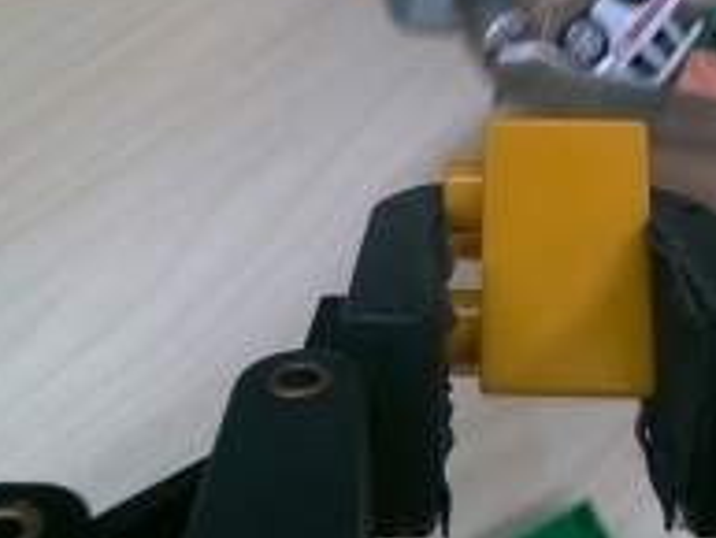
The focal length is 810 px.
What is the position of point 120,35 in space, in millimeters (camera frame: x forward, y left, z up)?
(317, 90, 90)

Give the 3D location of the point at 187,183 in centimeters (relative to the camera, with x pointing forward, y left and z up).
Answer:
(29.1, 5.8, 3.0)

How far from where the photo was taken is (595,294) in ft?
0.290

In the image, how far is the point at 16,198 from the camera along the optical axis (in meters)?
0.295

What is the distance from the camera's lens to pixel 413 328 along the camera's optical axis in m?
0.073

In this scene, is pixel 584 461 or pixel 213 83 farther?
pixel 213 83

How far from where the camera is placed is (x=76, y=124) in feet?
0.996

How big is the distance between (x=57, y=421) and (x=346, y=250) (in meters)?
0.103

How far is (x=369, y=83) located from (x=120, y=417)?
0.142 m

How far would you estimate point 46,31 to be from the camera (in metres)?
0.320

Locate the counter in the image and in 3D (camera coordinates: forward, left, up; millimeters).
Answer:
[16, 105], at (309, 123, 60)

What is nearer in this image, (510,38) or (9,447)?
(510,38)

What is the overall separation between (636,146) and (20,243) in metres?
0.246

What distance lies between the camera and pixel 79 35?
31.8 cm

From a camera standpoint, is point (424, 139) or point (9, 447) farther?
point (424, 139)

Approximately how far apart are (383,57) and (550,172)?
0.224 m

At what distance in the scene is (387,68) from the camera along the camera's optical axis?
0.302m

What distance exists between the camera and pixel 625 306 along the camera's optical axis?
0.288 feet
